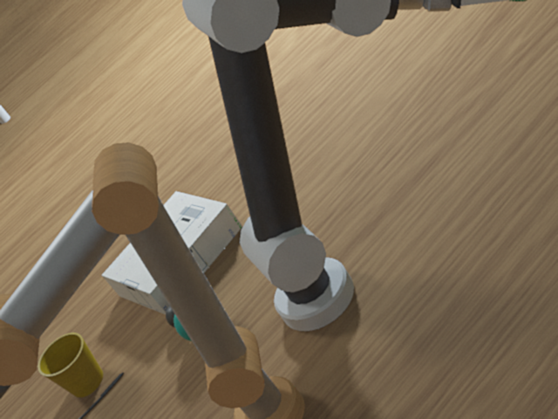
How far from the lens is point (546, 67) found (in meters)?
1.68

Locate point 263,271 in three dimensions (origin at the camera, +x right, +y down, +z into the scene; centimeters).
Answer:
(-2.2, 8.9, 143.4)

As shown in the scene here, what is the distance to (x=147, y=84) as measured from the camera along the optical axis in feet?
7.73

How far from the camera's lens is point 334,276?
4.936ft

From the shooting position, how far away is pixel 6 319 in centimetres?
116.0

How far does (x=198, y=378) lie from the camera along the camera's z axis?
1.54 m

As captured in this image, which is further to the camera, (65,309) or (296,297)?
(65,309)

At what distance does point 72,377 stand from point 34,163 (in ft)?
2.85

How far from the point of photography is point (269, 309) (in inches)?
62.06

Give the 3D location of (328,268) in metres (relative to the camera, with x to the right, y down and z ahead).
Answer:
(0.075, 0.089, 1.524)

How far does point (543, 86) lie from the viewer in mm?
1645

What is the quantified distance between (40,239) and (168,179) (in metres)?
0.31

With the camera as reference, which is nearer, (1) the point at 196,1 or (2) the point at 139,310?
(1) the point at 196,1

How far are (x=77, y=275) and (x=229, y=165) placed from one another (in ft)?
2.66

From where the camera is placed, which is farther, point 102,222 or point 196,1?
point 196,1

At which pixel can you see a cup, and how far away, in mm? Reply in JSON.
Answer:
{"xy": [78, 372], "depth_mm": 1602}

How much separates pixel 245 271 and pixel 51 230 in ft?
1.92

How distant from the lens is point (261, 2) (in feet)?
4.07
